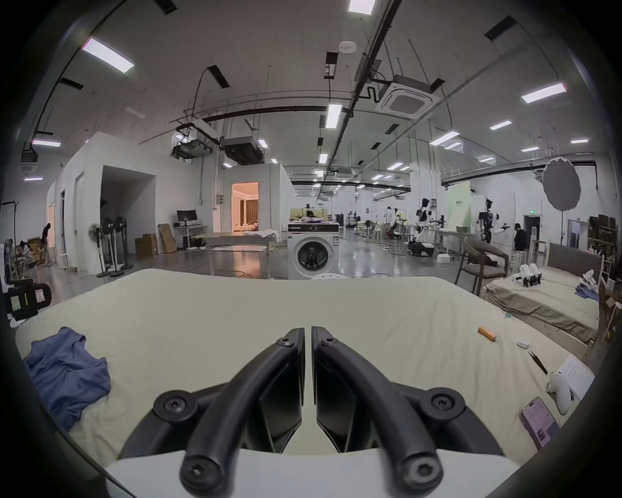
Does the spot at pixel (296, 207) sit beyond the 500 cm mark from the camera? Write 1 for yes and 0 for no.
1
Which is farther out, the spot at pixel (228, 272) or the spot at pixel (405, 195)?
the spot at pixel (405, 195)
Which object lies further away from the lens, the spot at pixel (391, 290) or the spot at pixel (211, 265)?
the spot at pixel (211, 265)
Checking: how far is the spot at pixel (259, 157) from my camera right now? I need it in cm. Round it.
about 624 cm
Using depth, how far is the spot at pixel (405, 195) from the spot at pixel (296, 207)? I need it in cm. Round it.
about 522 cm
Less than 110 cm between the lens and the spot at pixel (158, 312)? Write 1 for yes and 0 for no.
1
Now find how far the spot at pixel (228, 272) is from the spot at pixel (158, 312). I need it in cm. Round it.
about 273 cm
